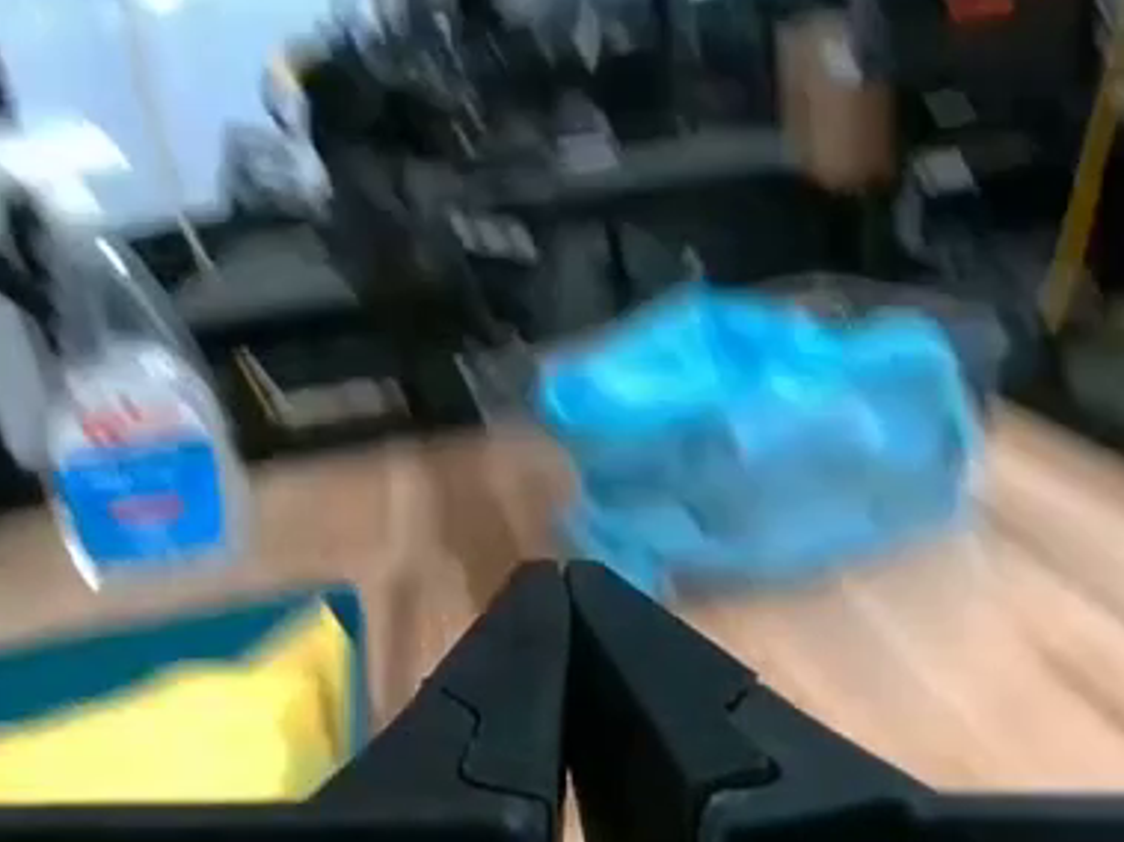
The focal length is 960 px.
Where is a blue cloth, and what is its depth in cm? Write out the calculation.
Pixel: (763, 431)
Endpoints: (577, 468), (966, 387)
Size in pixels = √((966 - 577)² + (468 - 387)²) = 397 px
True size ≈ 19.7 cm
Depth = focal length × true size / size in pixels = 960 × 19.7 / 397 = 47.6 cm
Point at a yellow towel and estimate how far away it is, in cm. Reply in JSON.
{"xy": [220, 733], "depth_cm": 32.2}
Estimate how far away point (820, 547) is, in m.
0.472
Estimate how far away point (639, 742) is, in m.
0.073
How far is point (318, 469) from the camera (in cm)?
75.2
